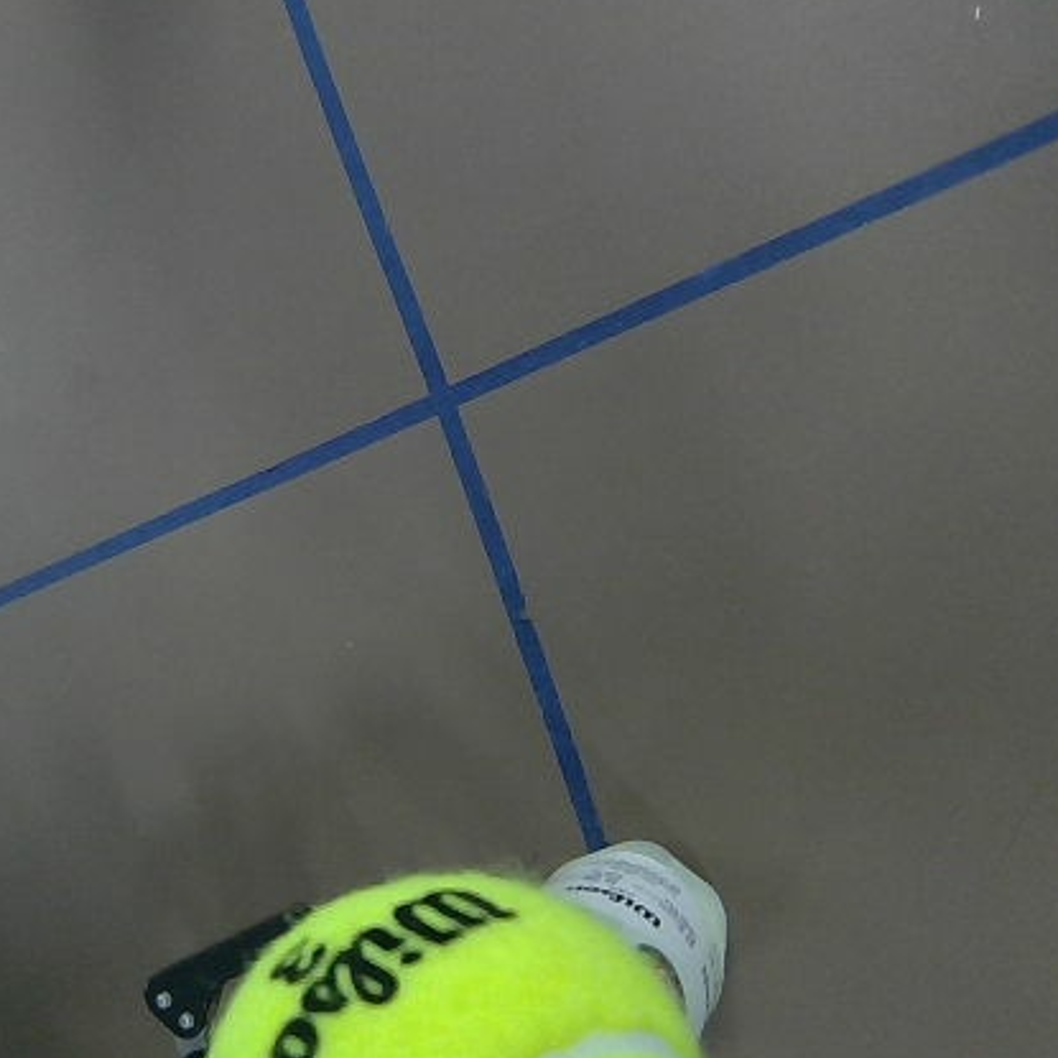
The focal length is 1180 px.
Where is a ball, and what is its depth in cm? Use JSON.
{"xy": [444, 998], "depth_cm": 12.5}
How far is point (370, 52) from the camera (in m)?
0.547
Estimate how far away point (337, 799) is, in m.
0.554
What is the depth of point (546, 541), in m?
0.510
